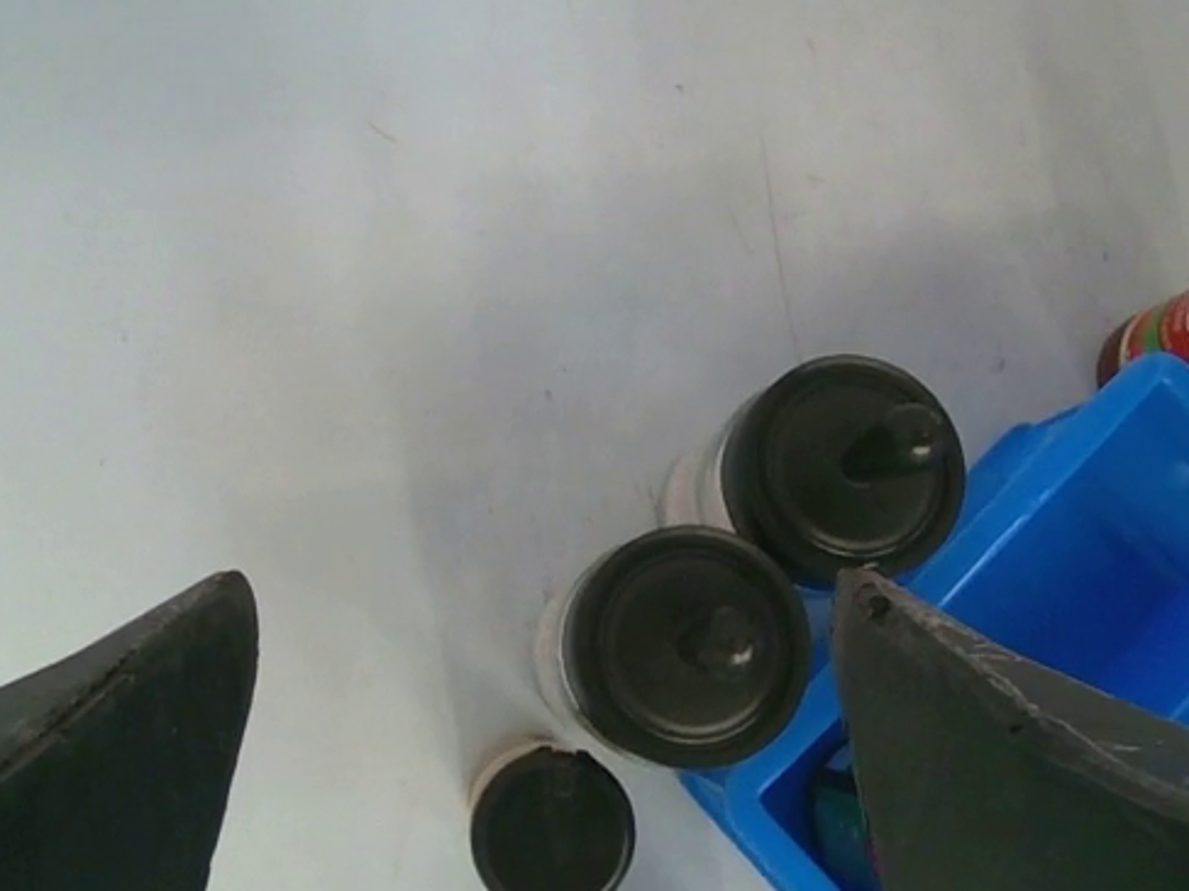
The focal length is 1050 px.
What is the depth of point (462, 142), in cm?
40.1
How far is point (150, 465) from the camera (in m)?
0.368
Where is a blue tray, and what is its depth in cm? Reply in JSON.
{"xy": [1146, 562], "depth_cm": 38.9}
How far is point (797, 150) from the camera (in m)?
0.415
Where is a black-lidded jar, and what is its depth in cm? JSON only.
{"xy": [672, 650], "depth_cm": 26.3}
